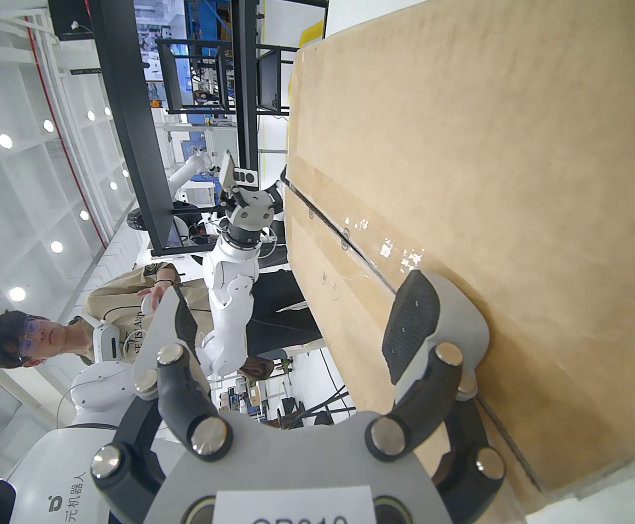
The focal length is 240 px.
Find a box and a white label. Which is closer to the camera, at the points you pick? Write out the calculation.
Box: pixel (521, 217), depth ≈ 7.1 cm
White label: pixel (334, 504), depth ≈ 4.6 cm
Compare the depths: 4.6 < 7.1
Answer: white label
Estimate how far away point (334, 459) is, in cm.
5.4
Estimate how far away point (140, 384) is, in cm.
7.4
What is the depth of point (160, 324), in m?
0.091
